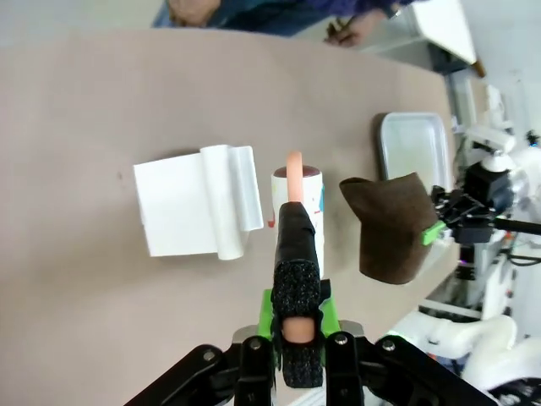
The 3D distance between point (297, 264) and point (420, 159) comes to sixty-five centimetres.
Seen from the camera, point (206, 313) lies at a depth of thirty-seven centimetres.
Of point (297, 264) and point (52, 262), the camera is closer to point (297, 264).
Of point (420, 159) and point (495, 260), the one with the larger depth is point (495, 260).
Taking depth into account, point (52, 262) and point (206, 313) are twenty centimetres apart.
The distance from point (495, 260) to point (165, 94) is two hundred twenty-seven centimetres.
